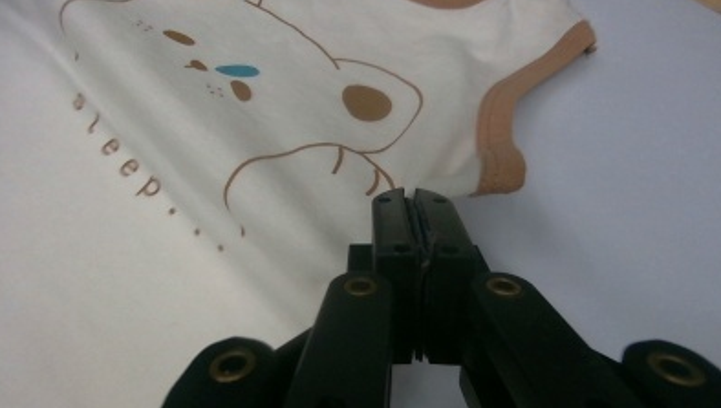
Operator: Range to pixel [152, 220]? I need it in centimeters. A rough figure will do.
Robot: 15
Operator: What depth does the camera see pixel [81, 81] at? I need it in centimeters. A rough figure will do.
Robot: 18
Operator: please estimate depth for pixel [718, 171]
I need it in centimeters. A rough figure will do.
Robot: 17
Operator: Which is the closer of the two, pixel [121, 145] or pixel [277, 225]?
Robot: pixel [277, 225]
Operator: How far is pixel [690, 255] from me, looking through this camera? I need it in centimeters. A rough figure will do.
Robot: 15
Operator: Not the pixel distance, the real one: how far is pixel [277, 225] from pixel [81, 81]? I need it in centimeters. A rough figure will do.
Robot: 12
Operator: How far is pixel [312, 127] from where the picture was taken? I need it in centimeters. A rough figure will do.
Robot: 17
